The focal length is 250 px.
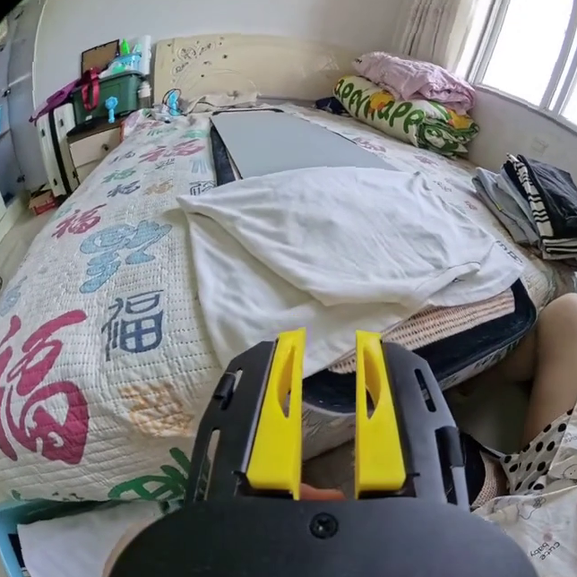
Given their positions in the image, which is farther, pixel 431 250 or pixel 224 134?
pixel 224 134

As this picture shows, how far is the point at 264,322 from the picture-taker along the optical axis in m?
0.31

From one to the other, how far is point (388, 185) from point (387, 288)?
1.512 ft

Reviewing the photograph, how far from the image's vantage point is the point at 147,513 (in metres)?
0.33

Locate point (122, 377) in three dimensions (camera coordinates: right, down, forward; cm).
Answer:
(-21.2, 10.0, 26.7)

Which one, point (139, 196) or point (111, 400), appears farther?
point (139, 196)

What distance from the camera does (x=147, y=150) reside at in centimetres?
101.3

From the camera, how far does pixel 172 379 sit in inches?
11.05

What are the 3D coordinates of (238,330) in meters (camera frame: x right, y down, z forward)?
(-0.062, 0.049, 0.304)

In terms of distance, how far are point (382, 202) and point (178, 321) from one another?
483 mm

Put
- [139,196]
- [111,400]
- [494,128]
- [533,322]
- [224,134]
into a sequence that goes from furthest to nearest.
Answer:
1. [494,128]
2. [224,134]
3. [139,196]
4. [533,322]
5. [111,400]

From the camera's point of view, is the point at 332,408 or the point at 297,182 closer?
the point at 332,408

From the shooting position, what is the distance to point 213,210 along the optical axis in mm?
501

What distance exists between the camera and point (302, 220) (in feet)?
1.47

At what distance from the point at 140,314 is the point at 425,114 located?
212.5 cm

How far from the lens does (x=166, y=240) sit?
481mm

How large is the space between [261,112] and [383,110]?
968mm

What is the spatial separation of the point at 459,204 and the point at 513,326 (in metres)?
0.60

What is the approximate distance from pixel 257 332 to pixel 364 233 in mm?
276

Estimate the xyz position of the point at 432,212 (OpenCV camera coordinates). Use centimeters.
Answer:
(35.7, -20.7, 56.4)

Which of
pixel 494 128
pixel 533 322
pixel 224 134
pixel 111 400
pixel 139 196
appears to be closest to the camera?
pixel 111 400

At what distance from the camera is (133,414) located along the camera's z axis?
256 mm

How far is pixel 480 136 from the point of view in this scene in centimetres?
159.9
